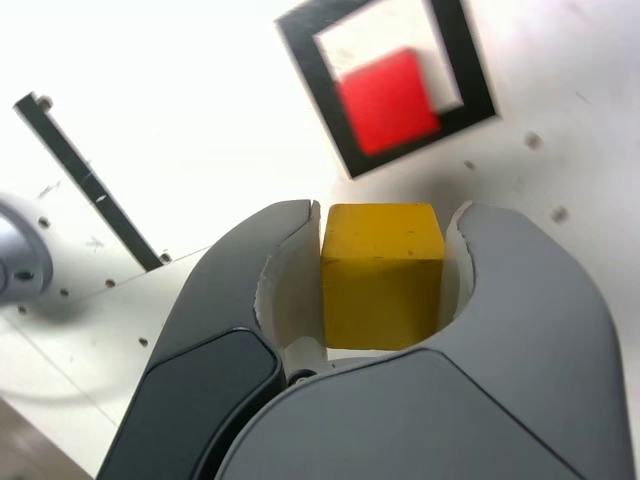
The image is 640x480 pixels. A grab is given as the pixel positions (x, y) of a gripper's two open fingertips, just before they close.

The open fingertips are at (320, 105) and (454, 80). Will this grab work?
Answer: Yes

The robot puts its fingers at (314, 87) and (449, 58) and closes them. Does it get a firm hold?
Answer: Yes

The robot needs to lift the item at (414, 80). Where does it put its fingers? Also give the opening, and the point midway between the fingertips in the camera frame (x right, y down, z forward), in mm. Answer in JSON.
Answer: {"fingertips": [[337, 119], [441, 77]], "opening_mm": 64, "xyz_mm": [41, -83, 228]}

